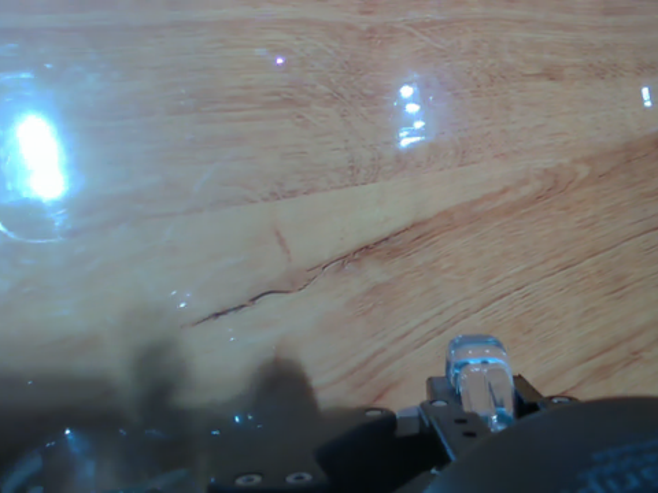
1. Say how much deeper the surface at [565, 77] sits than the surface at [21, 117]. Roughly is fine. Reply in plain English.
The depth of the surface at [565, 77] exceeds that of the surface at [21, 117] by 174 millimetres.
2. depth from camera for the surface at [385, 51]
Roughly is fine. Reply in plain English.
From where the picture was taken, the surface at [385, 51] is about 406 millimetres away.
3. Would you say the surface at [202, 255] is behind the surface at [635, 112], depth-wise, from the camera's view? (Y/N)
N
